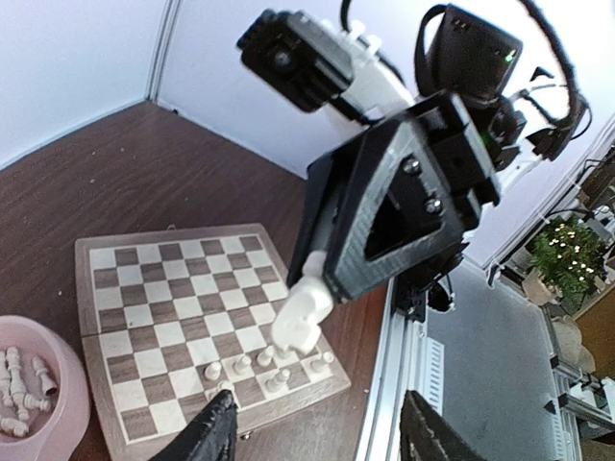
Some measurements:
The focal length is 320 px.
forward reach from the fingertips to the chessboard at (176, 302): 23.0 cm
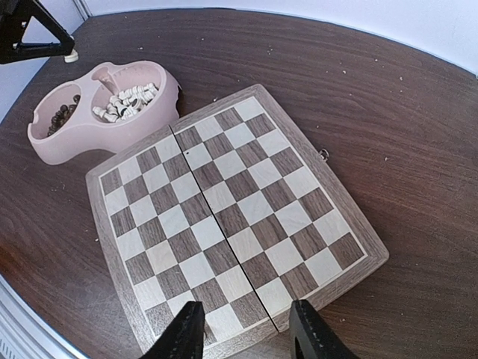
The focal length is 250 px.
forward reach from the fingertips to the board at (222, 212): 17.2 cm
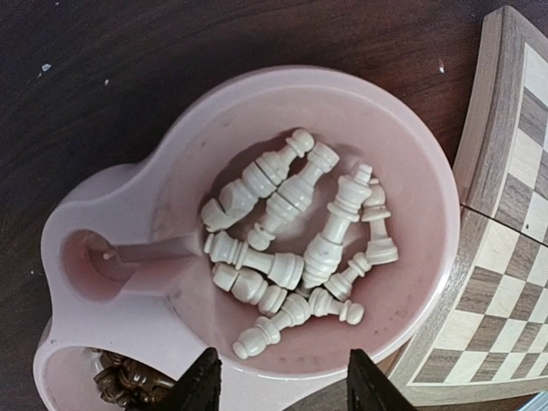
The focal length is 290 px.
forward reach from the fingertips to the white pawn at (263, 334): 2.7 cm
